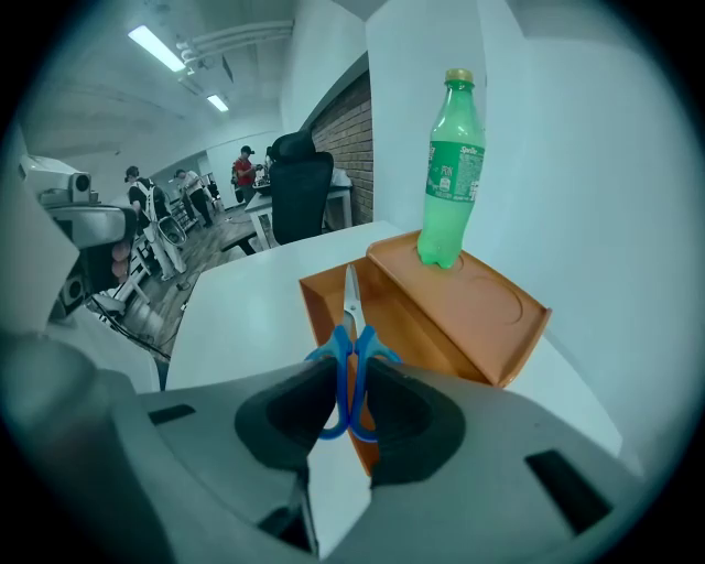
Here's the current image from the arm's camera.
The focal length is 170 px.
Of the two, the green bottle at [451, 166] and pixel [272, 288], which is closest to the camera?
The green bottle at [451, 166].

Of the two, the office chair at [301, 194] and the scissors at [350, 300], which is closest to the camera?
The scissors.

Of the two, the orange box at [475, 320] and pixel [362, 202], which is closest to the camera?
The orange box at [475, 320].

Of the two, pixel [266, 255] and the white table at [253, 308], which is closest to the camera?
The white table at [253, 308].

Of the two, pixel [232, 284] and pixel [491, 245], which is closest to the camera?
Pixel [491, 245].

Of the two, pixel [359, 184] and pixel [281, 286], which is closest to the camera?
Pixel [281, 286].

Give the 3D distance separating the office chair at [301, 194] and the white table at [253, 308].
70.4 centimeters.

Length of the straight line joining the scissors at [350, 300] and the orange box at [475, 320]?
13.4 centimeters.

